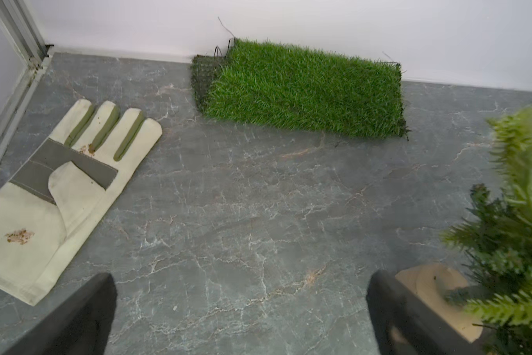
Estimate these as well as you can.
Slicing the image top to bottom at a point between the turf at [285, 87] and the glove at [20, 242], would the glove at [20, 242] be in the left or right half?
left
If the camera were centred on the glove at [20, 242] and should pan to centre the turf at [285, 87], which pan direction would be an error, left or right?
left
